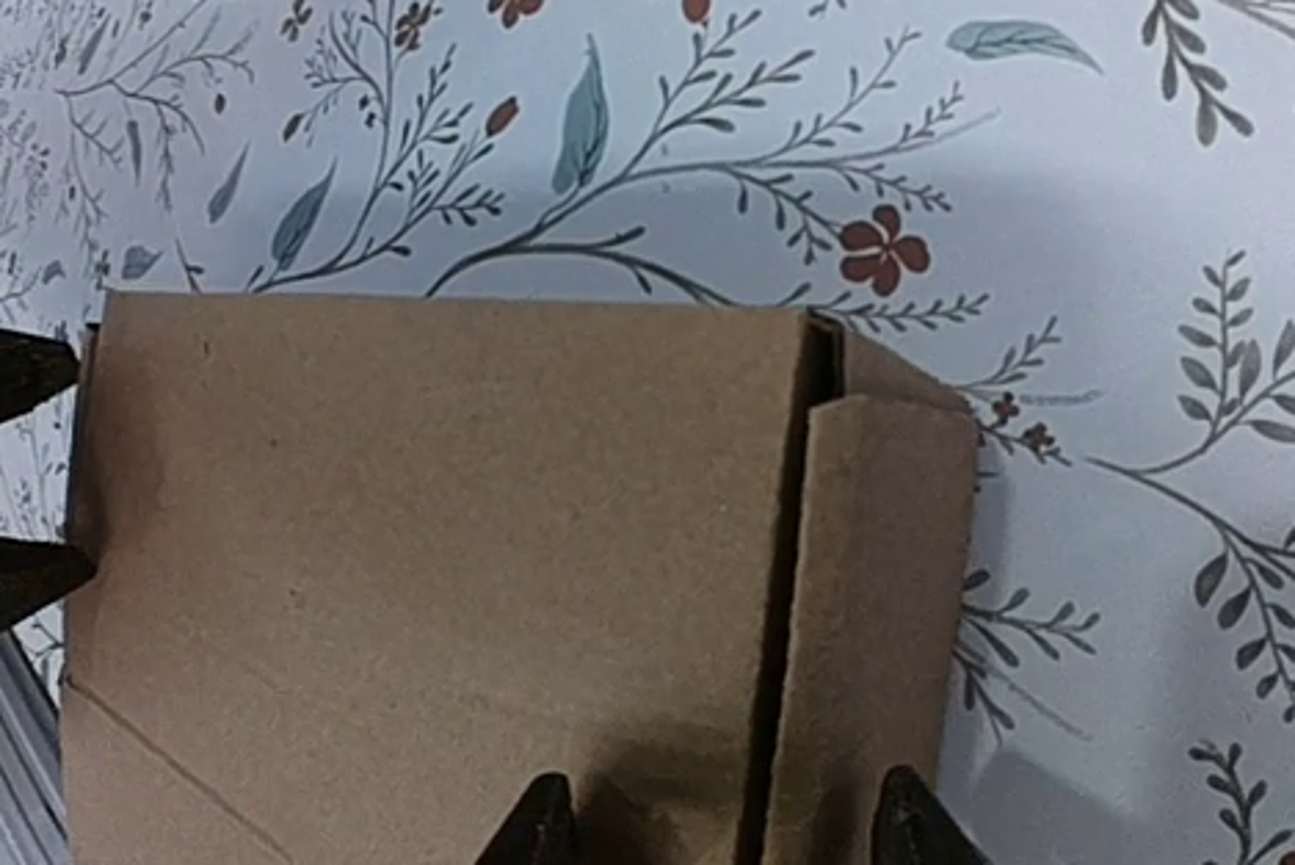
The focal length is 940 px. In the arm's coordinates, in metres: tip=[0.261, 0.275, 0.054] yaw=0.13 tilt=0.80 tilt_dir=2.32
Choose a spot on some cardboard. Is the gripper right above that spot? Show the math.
Cardboard: at (434, 554)
Going straight down, the gripper lands at: (721, 811)
Offset right in the picture ≈ -0.037 m
Offset up in the picture ≈ 0.029 m
Picture right, in the arm's axes = (cos(yaw), sin(yaw)) = (cos(0.13), sin(0.13)) = (0.992, 0.130)
Picture up, in the arm's axes = (-sin(yaw), cos(yaw)) = (-0.130, 0.992)
Move = offset right × picture right + offset up × picture up = -0.037 × (0.992, 0.130) + 0.029 × (-0.130, 0.992) = (-0.040, 0.024) m
New position = tip + move = (0.261, 0.275) + (-0.040, 0.024) = (0.221, 0.299) m
Distance to move = √((-0.040)² + 0.024²) = 0.047 m
Lined up (within 0.02 m)? 0.047 ≥ 0.02, so no
